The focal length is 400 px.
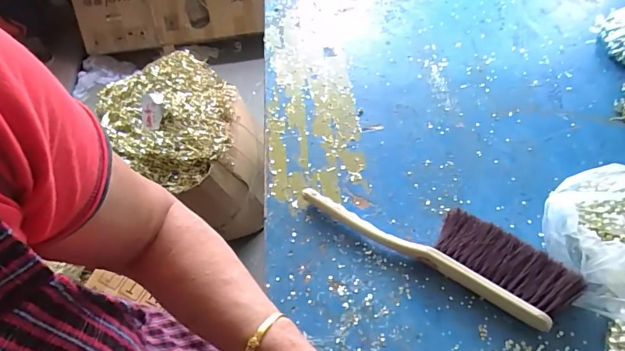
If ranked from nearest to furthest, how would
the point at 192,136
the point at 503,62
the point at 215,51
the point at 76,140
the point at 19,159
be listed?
1. the point at 19,159
2. the point at 76,140
3. the point at 503,62
4. the point at 192,136
5. the point at 215,51

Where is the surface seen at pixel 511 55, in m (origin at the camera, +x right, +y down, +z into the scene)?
(0.396, -0.238, 0.770)

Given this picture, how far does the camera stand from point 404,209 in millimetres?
631

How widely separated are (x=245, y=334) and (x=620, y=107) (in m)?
0.714

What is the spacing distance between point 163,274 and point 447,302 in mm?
375

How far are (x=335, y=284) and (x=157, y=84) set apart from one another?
103.5cm

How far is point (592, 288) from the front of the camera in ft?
1.673

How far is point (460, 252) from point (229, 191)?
0.832 metres

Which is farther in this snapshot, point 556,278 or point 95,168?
point 556,278

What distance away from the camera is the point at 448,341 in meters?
0.517

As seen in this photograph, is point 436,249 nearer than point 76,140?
No

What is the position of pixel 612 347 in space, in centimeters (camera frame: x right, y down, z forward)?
(35.9, 20.6, 46.7)

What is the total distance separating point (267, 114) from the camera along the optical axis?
0.794m

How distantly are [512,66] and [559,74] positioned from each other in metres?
0.087

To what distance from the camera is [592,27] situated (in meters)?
0.777

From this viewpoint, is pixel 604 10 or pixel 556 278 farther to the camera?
pixel 604 10

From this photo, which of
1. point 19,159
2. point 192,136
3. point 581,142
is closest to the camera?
point 19,159

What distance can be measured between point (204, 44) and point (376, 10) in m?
1.621

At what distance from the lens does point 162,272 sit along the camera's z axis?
0.358m

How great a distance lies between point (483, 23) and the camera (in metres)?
0.839

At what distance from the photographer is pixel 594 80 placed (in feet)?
2.346

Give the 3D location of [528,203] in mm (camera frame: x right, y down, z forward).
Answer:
(335, 44, 606)

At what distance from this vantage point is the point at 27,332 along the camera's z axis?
0.617ft
